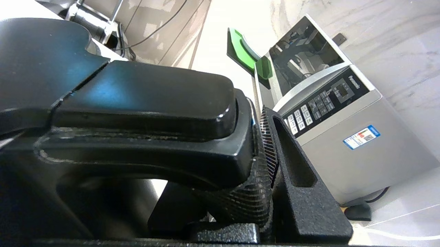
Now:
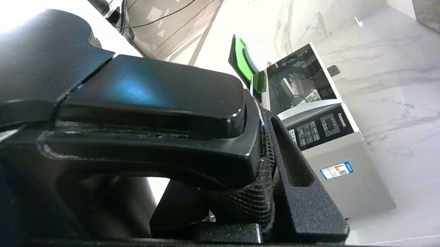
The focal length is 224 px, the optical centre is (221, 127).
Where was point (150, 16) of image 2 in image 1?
[146, 32]
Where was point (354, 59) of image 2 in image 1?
[359, 22]
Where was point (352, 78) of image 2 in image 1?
[362, 41]
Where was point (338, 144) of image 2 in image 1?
[356, 108]
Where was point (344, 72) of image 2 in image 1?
[352, 37]
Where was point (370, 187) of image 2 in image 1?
[403, 147]
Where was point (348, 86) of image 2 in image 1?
[358, 50]
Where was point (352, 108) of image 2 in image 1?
[368, 71]
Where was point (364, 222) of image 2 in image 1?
[407, 188]
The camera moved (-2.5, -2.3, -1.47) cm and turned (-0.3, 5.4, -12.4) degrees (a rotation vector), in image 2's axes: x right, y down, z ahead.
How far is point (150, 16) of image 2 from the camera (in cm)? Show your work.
In image 1: (146, 32)
Lens distortion: small
Corrected for the turn = (146, 32) rotated by (0.3, -5.4, 12.4) degrees = (145, 11)
Parallax in x = 145 - 150 = -5 px, too small to triangulate
Depth by eye ≈ 152.9 cm
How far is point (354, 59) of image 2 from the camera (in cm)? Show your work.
In image 1: (359, 22)
Lens distortion: small
Corrected for the turn = (359, 22) rotated by (0.3, -5.4, 12.4) degrees = (350, 55)
Parallax in x = 350 - 354 = -4 px, too small to triangulate
Depth by eye ≈ 118.6 cm
